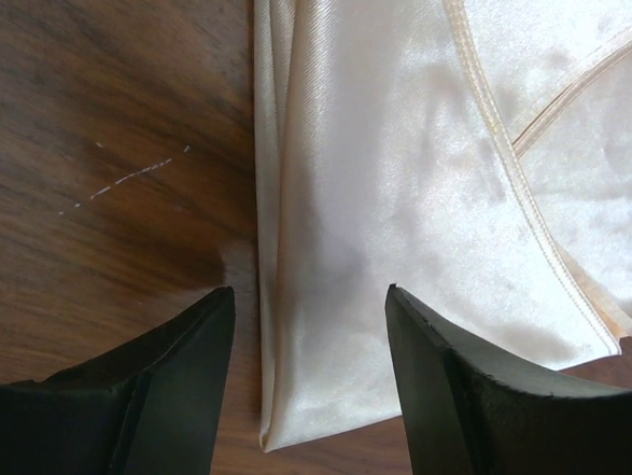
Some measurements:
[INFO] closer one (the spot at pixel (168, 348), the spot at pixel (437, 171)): the spot at pixel (168, 348)
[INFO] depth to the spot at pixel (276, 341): 16.9cm
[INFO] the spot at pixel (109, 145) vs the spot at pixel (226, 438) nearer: the spot at pixel (109, 145)
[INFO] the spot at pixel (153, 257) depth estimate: 14.5cm
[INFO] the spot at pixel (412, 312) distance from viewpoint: 11.6cm
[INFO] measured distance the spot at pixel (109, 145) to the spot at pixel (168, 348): 6.8cm
